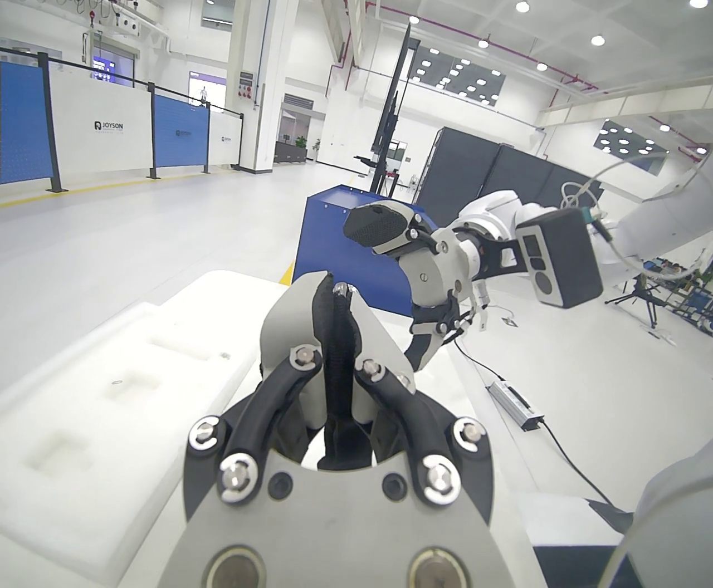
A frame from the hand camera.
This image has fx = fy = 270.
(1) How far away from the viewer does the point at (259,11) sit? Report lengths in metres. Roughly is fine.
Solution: 4.3 m
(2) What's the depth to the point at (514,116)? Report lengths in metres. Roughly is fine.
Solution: 6.0 m
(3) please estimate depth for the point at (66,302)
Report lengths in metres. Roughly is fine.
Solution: 1.2 m
